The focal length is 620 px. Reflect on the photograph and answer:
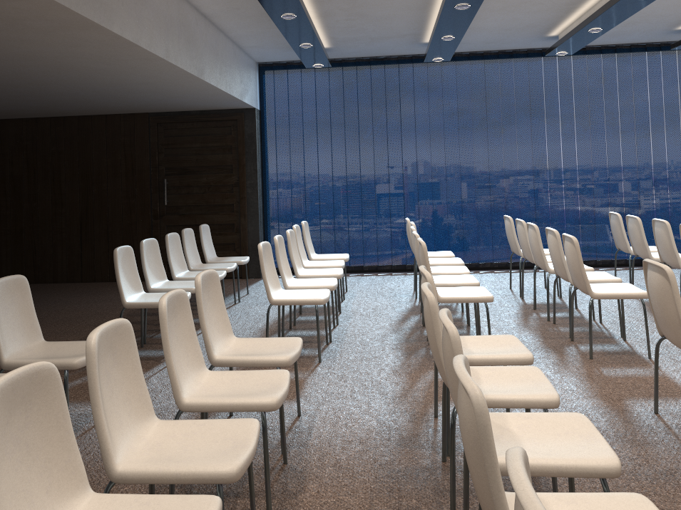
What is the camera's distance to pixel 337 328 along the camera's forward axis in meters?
6.01

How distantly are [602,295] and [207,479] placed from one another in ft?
11.7

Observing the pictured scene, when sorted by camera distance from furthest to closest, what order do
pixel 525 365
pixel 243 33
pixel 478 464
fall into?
1. pixel 243 33
2. pixel 525 365
3. pixel 478 464

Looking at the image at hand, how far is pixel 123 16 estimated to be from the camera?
14.0 ft

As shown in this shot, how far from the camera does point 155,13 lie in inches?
191

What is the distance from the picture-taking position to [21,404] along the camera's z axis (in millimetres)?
1810

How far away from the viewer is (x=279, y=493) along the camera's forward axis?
298 cm

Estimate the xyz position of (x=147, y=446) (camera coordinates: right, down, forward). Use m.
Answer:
(-0.70, 0.68, 2.38)

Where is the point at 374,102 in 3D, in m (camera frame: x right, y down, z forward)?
(0.49, -2.20, 8.88)

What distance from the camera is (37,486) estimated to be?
184 cm

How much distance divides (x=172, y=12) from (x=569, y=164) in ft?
19.7

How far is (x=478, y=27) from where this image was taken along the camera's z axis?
23.6ft

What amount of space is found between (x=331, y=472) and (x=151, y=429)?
1.02m

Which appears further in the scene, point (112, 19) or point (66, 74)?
point (66, 74)

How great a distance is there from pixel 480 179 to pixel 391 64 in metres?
2.12

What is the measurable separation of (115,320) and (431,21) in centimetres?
563

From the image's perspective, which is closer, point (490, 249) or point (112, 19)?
point (112, 19)

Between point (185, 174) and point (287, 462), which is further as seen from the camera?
point (185, 174)

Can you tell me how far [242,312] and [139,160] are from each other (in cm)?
347

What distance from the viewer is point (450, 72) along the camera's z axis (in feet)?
28.8

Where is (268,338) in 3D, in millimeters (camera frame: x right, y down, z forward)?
(-422, 482, 3774)

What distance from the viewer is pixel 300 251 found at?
23.1 ft

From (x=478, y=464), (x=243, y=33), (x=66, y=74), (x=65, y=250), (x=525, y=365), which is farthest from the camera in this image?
(x=65, y=250)
